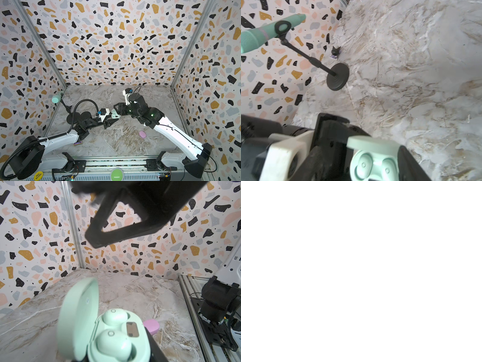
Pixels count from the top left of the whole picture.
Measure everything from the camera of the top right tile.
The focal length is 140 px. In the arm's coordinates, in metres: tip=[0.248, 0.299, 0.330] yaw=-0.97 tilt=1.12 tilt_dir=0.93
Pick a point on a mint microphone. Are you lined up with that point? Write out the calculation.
Mint microphone: pixel (266, 34)
Going straight down, the gripper lands at: (381, 156)
Gap right in the image ≈ -0.280 m
Gap up in the image ≈ 0.266 m
Image right, in the arm's axes = (cos(yaw), sin(yaw)) = (cos(-0.97), sin(-0.97)) = (0.565, -0.825)
Image up, in the arm's axes = (-sin(yaw), cos(yaw)) = (0.825, 0.565)
Move = gap right × image right + gap up × image up = -0.280 × (0.565, -0.825) + 0.266 × (0.825, 0.565) = (0.061, 0.381) m
Goal = tip + move = (0.248, 0.299) + (0.061, 0.381) = (0.309, 0.680) m
Distance to move = √(0.061² + 0.381²) = 0.386 m
Lined up (within 0.02 m)? 0.386 ≥ 0.02, so no
